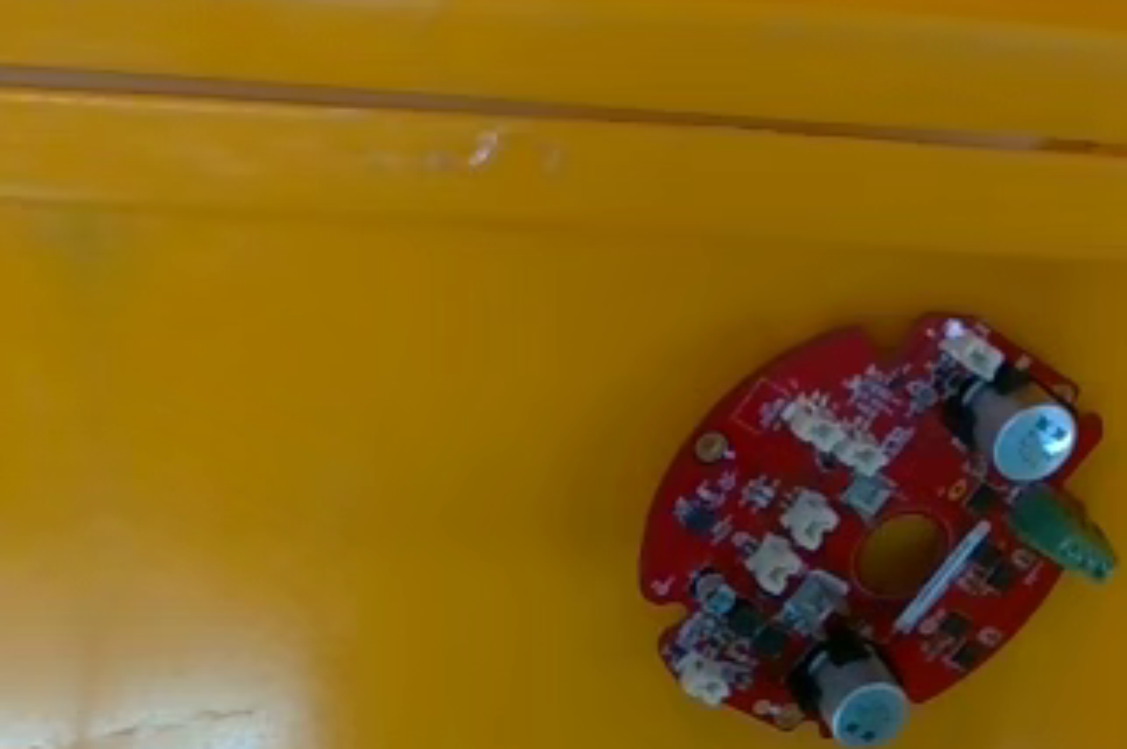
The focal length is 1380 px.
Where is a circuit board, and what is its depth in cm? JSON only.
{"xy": [778, 526], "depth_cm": 26.0}
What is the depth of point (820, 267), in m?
0.26
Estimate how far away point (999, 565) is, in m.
0.28
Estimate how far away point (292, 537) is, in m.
0.27
